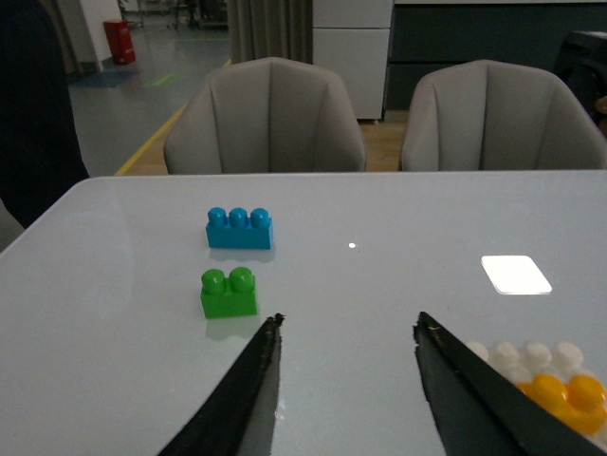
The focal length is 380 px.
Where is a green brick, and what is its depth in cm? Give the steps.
Pixel: (230, 296)
Edges: (202, 294), (255, 290)
Span in the image = sqrt((255 - 202)^2 + (294 - 290)^2) = 53 px
Actual span: about 6.2 cm
Depth = focal length * actual span / span in the image = 380 * 6.2 / 53 = 44.5 cm
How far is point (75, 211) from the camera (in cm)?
69.9
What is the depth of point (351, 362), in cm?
40.8
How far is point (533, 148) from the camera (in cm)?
92.3
